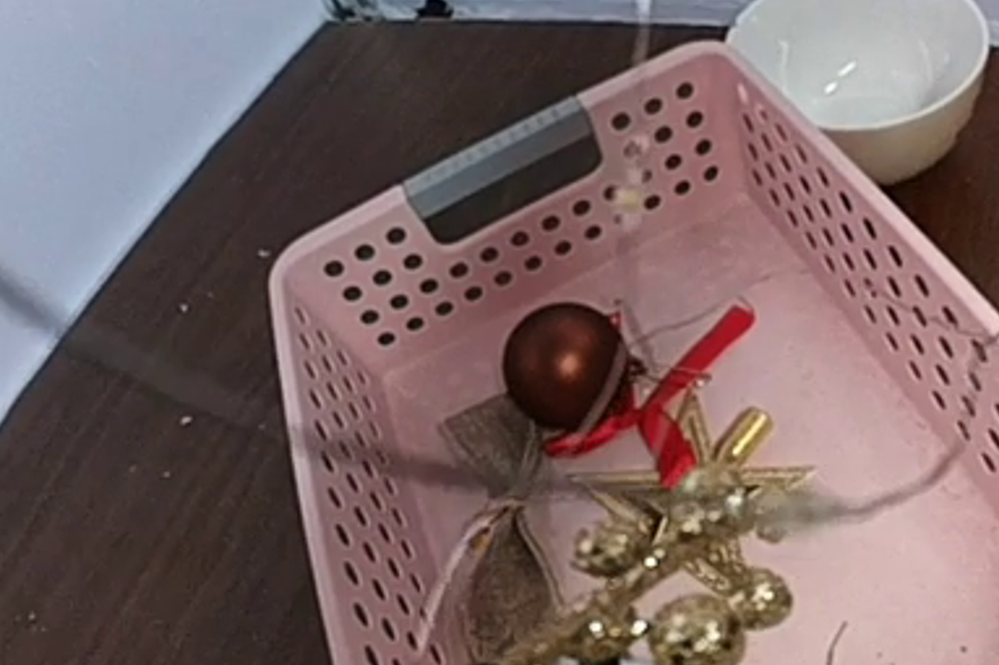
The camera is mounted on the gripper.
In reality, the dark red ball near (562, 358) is 5 cm wide.
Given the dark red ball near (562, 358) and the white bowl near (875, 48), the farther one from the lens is the white bowl.
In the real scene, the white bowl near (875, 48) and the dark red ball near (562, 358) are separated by 21 cm, point to point.
